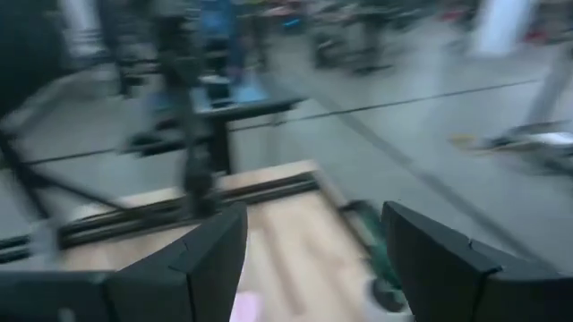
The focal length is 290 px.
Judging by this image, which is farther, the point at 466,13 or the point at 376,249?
the point at 466,13

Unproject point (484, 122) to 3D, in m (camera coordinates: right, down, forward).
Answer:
(2.226, -0.455, 3.244)

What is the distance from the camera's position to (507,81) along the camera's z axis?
4.309m

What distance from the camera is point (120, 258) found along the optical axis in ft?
2.381

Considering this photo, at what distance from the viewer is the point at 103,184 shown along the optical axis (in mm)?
2392

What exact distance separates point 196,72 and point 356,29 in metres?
4.973

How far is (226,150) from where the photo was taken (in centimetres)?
121.1

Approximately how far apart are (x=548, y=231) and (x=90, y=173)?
3522mm

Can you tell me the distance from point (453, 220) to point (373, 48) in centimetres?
364.5

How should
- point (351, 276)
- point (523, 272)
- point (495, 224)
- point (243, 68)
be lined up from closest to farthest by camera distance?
point (523, 272), point (351, 276), point (243, 68), point (495, 224)

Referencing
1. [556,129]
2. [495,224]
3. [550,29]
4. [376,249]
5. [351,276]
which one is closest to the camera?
[376,249]

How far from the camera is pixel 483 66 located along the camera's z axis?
16.383 feet

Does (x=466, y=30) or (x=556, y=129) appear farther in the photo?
(x=466, y=30)

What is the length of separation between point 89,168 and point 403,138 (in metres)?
3.042

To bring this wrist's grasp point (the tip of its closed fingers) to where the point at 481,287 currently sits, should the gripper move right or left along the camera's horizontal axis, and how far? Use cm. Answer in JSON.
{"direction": "right", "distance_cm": 2.9}

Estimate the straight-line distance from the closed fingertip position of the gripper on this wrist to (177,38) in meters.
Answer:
0.486

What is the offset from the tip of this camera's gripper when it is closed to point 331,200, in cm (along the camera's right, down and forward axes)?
(12.3, 9.7, 76.7)

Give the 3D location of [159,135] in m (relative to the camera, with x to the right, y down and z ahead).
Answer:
(-0.493, -0.104, 1.117)

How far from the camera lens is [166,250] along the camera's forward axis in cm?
6.7

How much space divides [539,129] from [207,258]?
3.655 metres

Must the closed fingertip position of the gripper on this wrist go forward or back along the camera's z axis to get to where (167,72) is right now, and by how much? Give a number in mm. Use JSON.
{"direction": "forward", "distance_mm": 370}

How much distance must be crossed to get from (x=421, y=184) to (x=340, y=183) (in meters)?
0.649

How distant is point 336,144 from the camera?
295.3 cm

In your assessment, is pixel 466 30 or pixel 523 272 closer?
pixel 523 272

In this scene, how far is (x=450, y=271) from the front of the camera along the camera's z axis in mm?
68

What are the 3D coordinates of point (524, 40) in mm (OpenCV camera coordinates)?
(3916, -2014, 4749)

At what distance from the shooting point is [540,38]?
15.343 ft
